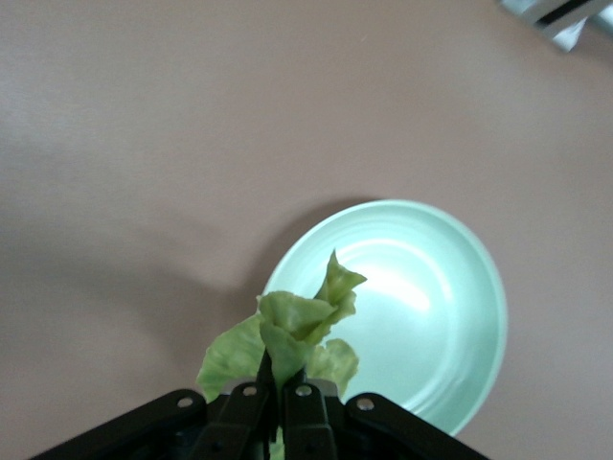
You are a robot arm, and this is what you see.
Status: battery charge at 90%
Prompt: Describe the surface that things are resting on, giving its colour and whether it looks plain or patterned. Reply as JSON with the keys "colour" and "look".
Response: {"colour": "pinkish beige", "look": "plain"}

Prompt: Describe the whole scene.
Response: A black gripper holds a piece of leafy green lettuce over a plain surface. A round, pale mint-green plate sits next to it, partly behind the leaf. Part of a silvery object with a dark stripe shows in the top right corner.

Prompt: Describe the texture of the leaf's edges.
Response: The leaf's edges are wavy and ruffled.

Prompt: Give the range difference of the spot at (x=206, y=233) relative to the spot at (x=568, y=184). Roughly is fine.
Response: approximately -7 cm

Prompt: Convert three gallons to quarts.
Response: Three gallons is 12 quarts.

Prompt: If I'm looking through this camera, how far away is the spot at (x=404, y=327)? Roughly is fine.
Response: approximately 29 cm

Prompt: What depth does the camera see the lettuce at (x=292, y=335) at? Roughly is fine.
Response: approximately 13 cm

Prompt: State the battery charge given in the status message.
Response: The battery charge is 90%.

